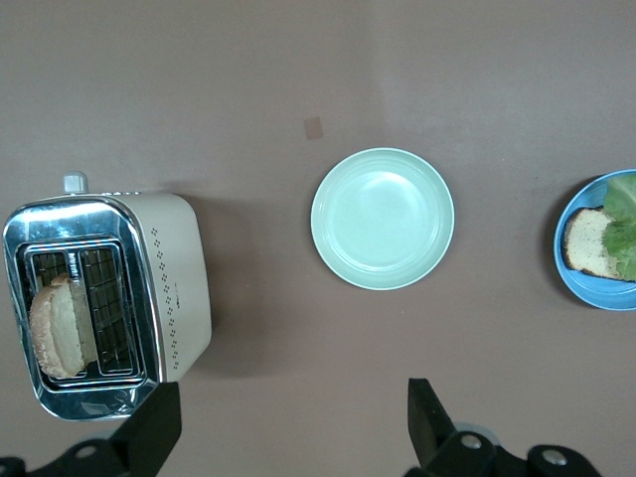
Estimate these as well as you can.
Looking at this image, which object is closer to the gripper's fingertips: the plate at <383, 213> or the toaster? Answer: the toaster
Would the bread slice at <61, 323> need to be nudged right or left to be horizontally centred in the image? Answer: right
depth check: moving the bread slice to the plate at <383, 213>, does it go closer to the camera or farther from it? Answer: farther
